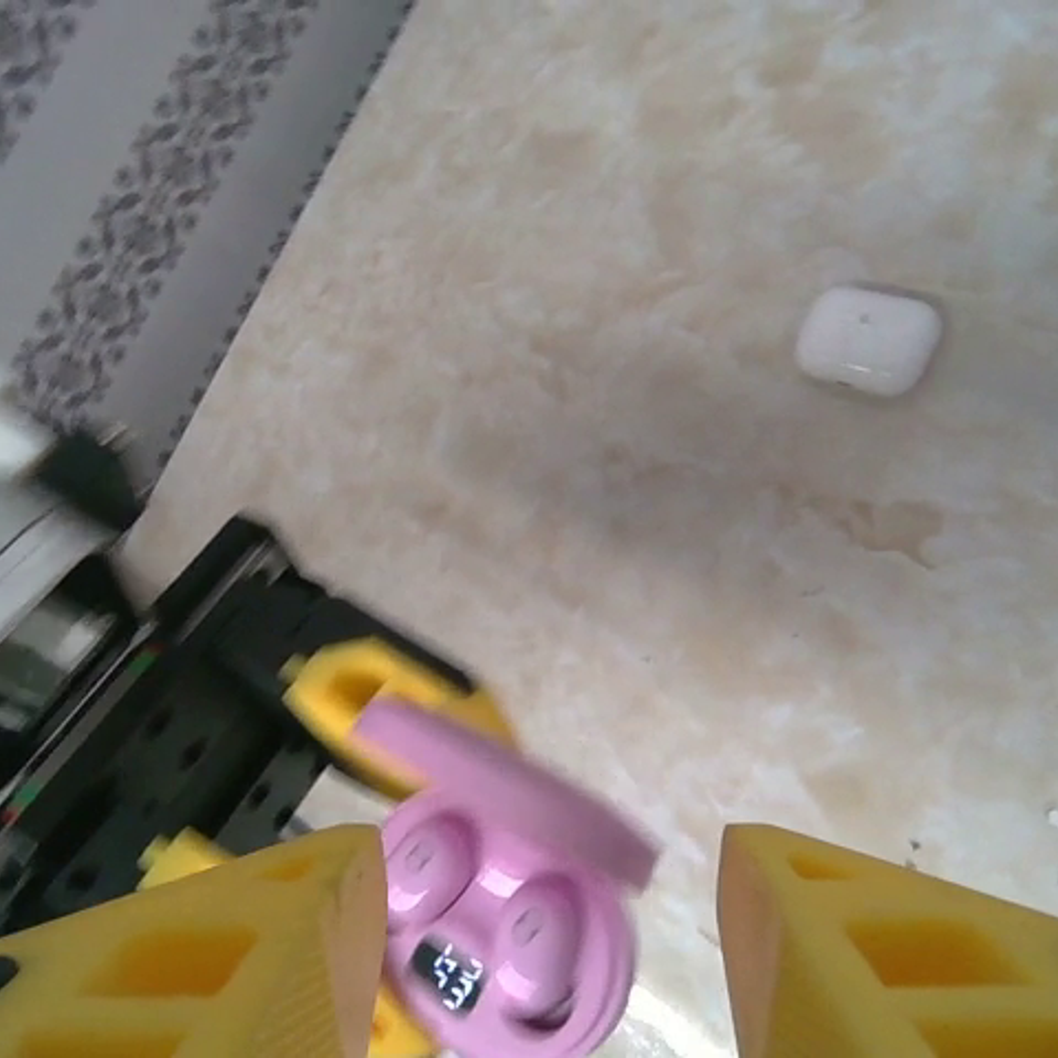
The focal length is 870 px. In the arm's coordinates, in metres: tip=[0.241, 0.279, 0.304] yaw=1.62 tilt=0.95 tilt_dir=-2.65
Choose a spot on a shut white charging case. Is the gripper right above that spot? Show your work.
Shut white charging case: at (869, 340)
Spot straight below the gripper: (943, 873)
Offset right in the image ~ 0.007 m (measured in the arm's xy plane; from this camera angle, the point appears left of the landing spot)
Offset up in the image ~ 0.222 m
Image right, in the arm's axes = (cos(yaw), sin(yaw)) = (cos(1.62), sin(1.62)) = (-0.049, 0.999)
Image up, in the arm's axes = (-sin(yaw), cos(yaw)) = (-0.999, -0.049)
Move = offset right * image right + offset up * image up = 0.007 * (-0.049, 0.999) + 0.222 * (-0.999, -0.049) = (-0.222, -0.004) m
Goal = tip + move = (0.241, 0.279) + (-0.222, -0.004) = (0.019, 0.275) m
Length of the move = sqrt((-0.222)**2 + (-0.004)**2) = 0.222 m
Lined up (within 0.02 m)? 0.222 >= 0.02, so no
